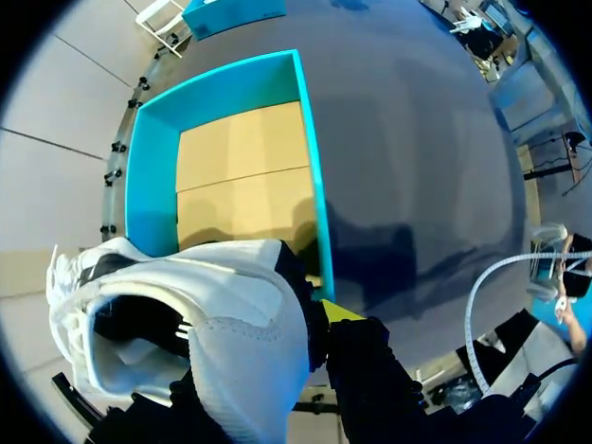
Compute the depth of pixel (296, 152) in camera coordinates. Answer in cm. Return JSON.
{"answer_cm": 34.5}
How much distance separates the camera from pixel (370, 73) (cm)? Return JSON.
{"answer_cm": 33.8}
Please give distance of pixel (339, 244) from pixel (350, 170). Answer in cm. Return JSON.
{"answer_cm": 13.1}
